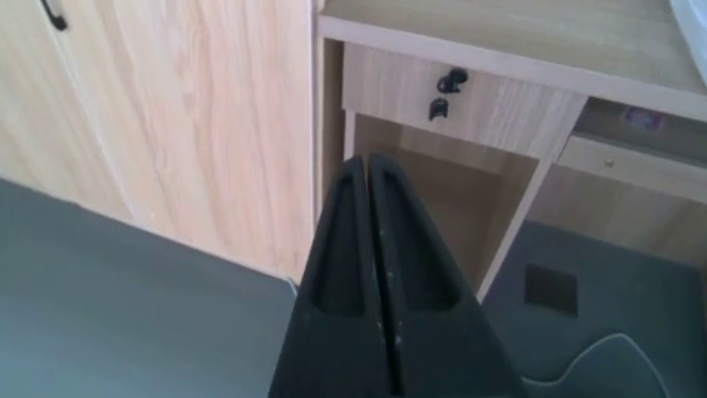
camera-to-spot at (405, 99) distance: 66.3 centimetres
lens-to-spot at (703, 291) distance: 119.6 centimetres
the spot at (66, 61) depth value: 78.0 centimetres
